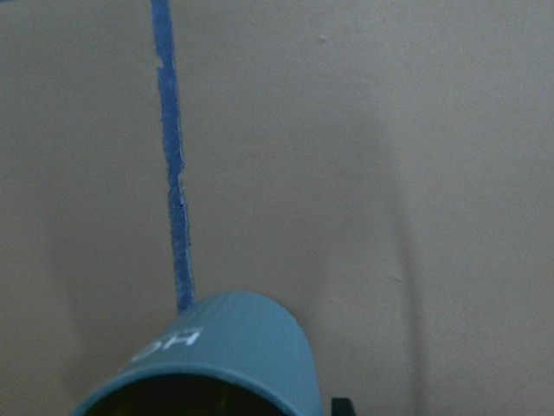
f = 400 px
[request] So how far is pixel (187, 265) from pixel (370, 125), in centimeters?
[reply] I'd say 11.7 centimeters.
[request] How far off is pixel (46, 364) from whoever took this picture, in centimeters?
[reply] Around 20.9 centimeters.
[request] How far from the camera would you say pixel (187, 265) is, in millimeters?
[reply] Somewhere near 205 millimeters.
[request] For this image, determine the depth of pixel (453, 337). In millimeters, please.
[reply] Close to 202 millimeters.
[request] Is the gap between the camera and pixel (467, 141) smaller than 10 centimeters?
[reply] No
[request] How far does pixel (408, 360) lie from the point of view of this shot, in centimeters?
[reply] About 20.3 centimeters.
